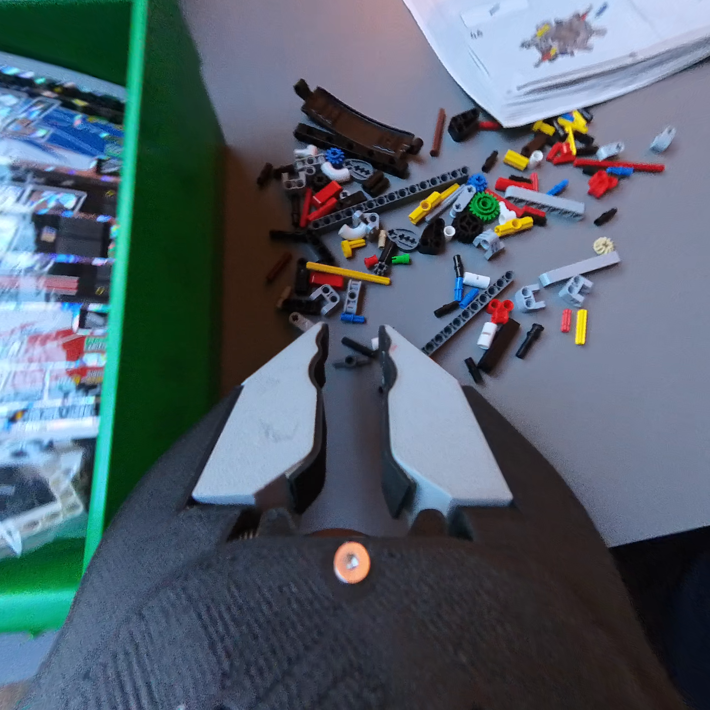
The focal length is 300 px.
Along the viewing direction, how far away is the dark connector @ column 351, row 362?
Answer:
Around 190 mm.
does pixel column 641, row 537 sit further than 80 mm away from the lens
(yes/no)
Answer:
Yes.
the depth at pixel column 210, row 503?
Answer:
Around 63 mm.
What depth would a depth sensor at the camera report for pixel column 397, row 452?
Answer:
Around 73 mm.
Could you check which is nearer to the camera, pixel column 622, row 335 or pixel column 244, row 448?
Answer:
Pixel column 244, row 448.
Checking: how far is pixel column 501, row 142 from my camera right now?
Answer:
Around 223 mm.
